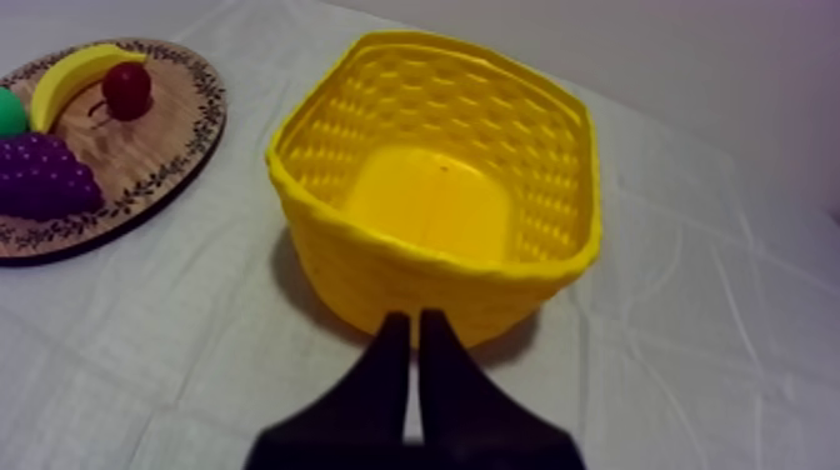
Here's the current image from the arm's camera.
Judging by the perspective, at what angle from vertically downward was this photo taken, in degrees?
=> about 43 deg
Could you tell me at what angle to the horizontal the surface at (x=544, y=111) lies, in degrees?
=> about 86 deg
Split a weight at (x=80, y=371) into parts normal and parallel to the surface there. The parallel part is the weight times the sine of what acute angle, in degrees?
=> about 0 deg
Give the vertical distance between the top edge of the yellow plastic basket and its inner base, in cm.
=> about 10 centimetres
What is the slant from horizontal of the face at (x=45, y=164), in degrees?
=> about 25 deg
